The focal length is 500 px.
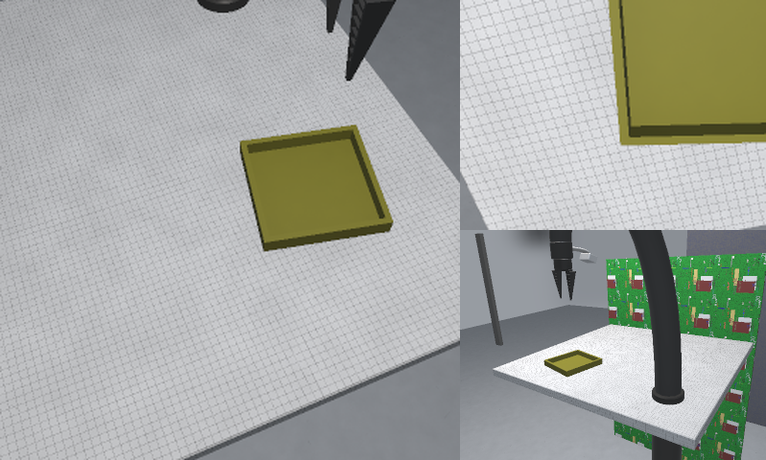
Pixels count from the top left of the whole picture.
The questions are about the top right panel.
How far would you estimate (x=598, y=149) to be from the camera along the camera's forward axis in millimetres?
430

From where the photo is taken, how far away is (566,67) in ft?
1.312

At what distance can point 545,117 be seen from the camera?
422 mm

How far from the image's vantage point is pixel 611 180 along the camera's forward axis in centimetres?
44.2
